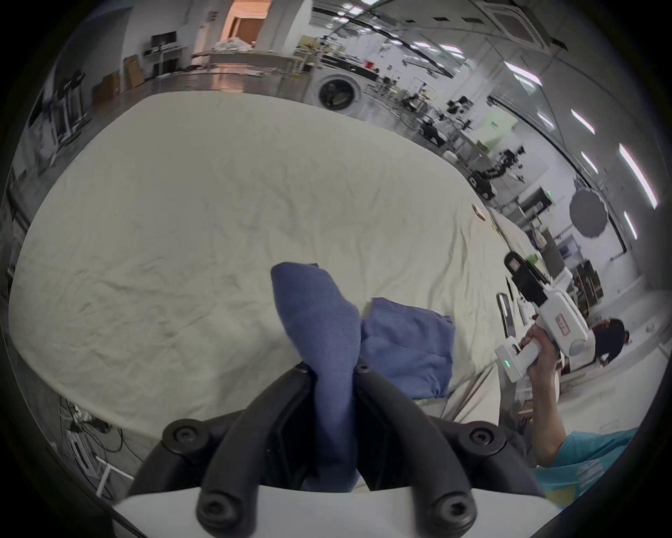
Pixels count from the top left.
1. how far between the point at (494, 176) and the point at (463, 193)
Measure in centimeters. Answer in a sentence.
The distance separating the point at (494, 176) and the point at (463, 193) is roughly 375 centimeters.
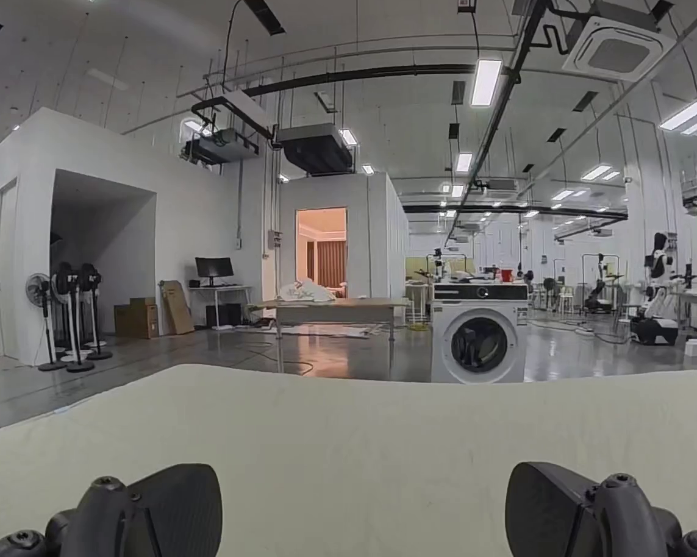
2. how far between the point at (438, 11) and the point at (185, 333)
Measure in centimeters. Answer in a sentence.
The distance separating the point at (438, 11) and the point at (185, 333) is roughly 666 centimeters.
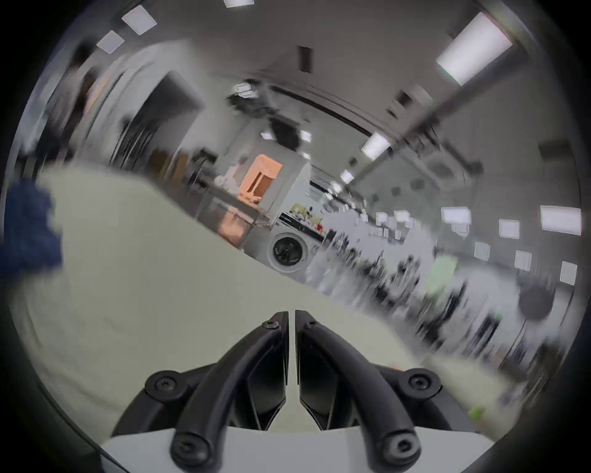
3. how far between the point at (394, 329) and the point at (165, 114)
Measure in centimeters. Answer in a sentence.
The distance separating the point at (394, 329) and the point at (165, 114) is roughly 868 centimeters.
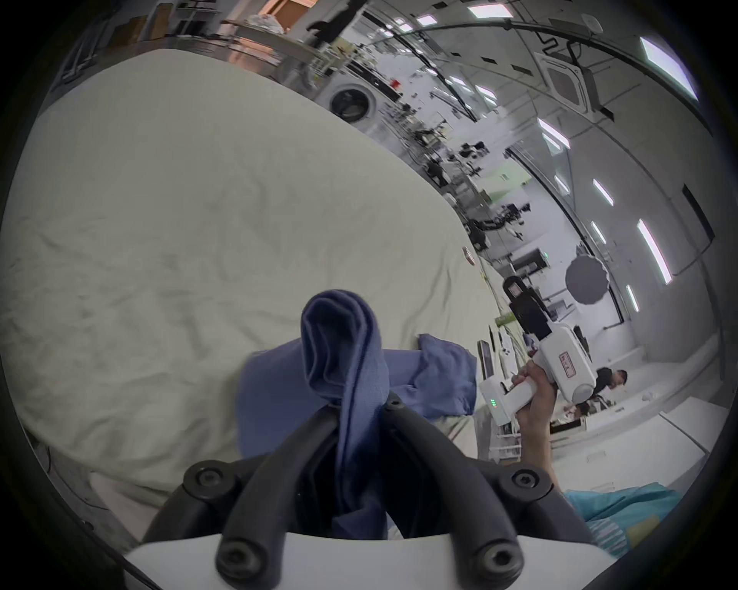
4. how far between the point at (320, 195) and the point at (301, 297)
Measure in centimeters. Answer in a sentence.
The distance separating the point at (320, 195) and the point at (301, 297) is roughly 23 centimeters.
